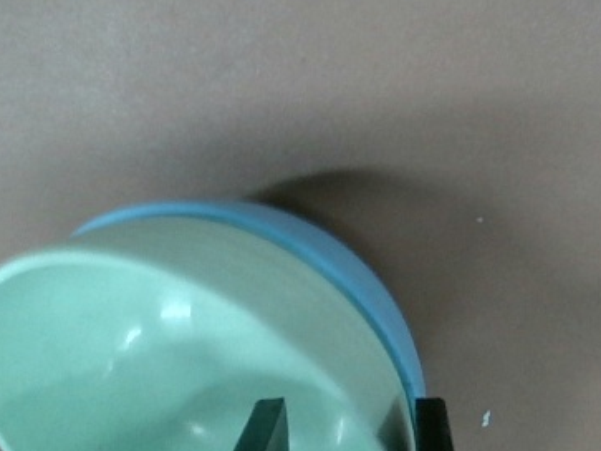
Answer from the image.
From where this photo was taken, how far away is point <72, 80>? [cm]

About 23.6 cm.

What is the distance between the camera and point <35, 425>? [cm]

Approximately 19.8 cm.

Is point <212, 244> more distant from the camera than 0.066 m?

Yes

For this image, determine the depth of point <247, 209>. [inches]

I'd say 7.3 in.

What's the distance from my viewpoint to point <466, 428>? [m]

0.216 m, roughly.

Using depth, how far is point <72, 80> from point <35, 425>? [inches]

I'd say 4.5 in.

